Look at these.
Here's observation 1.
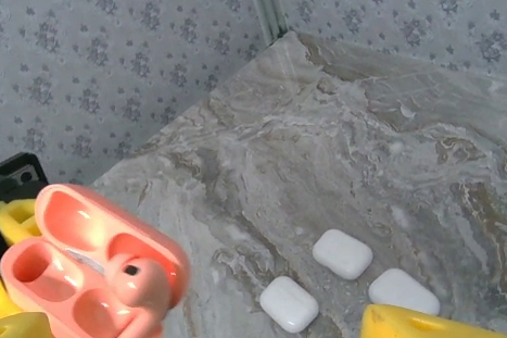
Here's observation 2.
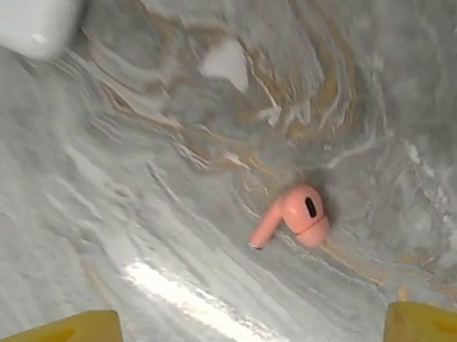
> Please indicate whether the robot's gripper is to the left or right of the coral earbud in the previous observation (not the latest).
Right.
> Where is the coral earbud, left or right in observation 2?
Right.
